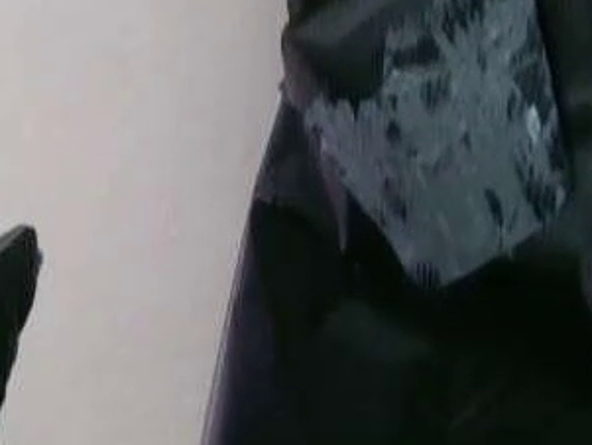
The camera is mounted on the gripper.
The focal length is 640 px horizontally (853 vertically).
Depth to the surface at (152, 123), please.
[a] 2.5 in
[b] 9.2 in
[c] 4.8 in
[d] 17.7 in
b
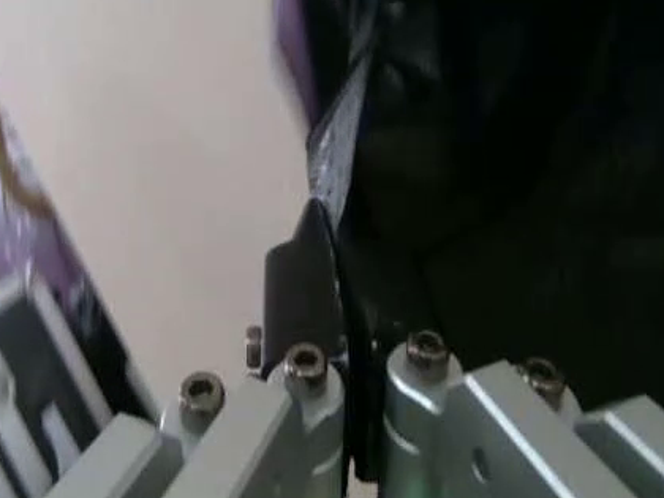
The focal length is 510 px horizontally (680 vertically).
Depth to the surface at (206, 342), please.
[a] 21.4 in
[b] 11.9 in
a
